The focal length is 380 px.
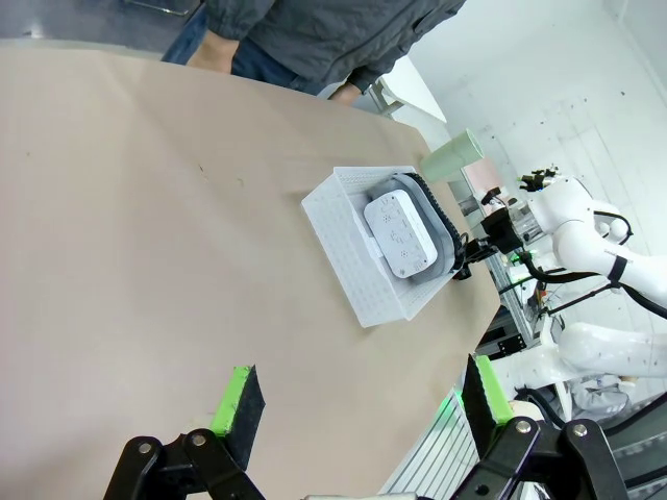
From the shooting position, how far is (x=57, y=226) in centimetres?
25.2

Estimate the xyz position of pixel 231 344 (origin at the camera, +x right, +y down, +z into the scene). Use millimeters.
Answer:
(-96, 84, 343)

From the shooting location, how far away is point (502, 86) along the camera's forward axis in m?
2.46

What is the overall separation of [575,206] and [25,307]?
2.748 ft

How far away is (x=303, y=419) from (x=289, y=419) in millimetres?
20

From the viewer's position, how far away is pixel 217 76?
0.48 meters

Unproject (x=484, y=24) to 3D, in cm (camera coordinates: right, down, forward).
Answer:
(113.4, -174.0, 231.1)

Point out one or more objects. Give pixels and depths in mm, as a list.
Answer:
- pale green cup [453, 156]: 915 mm
- grey pouch [437, 264]: 623 mm
- small white box [401, 234]: 592 mm

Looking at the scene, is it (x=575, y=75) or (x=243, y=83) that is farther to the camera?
(x=575, y=75)

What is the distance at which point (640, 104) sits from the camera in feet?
6.17

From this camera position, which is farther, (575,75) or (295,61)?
(575,75)

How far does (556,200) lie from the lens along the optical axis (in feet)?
2.17

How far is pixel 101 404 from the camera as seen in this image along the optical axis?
229mm

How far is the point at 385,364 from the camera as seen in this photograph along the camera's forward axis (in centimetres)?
50.6

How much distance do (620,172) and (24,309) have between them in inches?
121.61

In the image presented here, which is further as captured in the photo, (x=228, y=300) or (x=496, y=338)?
(x=496, y=338)

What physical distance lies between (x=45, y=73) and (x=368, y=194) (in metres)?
0.53

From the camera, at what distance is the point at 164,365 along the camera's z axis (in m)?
0.28
